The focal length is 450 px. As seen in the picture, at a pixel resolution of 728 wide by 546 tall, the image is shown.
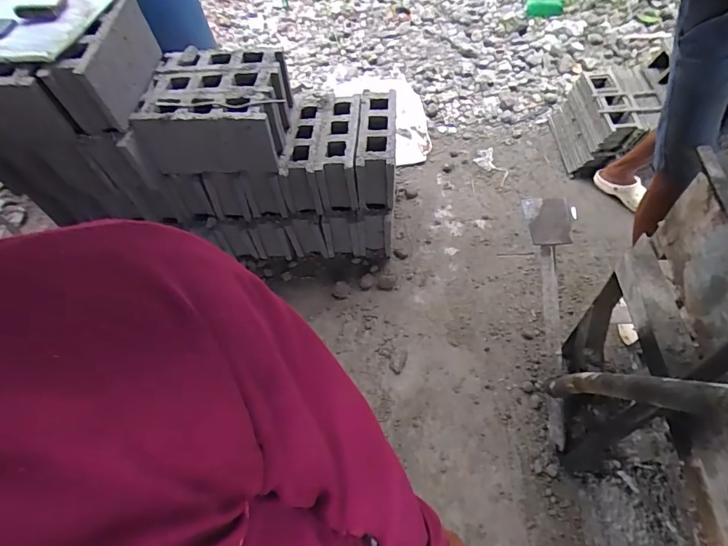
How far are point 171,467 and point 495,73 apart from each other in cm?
266.8

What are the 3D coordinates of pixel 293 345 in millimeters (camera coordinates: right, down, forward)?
(-38, 40, 247)

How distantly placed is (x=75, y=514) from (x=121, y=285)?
2.96 inches

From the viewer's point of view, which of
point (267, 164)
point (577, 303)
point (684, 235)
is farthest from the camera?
point (577, 303)

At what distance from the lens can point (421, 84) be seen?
2.441 metres

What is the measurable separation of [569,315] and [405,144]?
1.079m

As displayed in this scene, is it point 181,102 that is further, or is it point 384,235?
point 384,235

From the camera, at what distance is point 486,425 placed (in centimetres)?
136.5

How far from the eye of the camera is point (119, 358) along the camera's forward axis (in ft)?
0.487

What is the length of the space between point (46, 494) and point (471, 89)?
99.32 inches

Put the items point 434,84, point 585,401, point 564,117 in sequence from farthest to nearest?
point 434,84, point 564,117, point 585,401

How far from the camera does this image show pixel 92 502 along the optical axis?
0.150 m

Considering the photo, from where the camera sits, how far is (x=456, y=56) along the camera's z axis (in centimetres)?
260.2

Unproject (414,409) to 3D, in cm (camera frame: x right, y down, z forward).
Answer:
(15.7, 42.4, 139.8)

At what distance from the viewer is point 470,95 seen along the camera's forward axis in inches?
91.50

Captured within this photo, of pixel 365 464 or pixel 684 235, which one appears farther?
pixel 684 235

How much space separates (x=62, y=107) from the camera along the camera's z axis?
1.256 m

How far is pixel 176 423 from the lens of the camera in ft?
0.537

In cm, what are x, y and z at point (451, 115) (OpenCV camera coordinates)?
(43.8, -79.1, 225.8)

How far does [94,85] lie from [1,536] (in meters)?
1.364

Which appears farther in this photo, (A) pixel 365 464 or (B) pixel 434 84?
(B) pixel 434 84

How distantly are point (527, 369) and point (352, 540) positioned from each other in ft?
3.695

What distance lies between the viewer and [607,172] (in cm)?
180.6
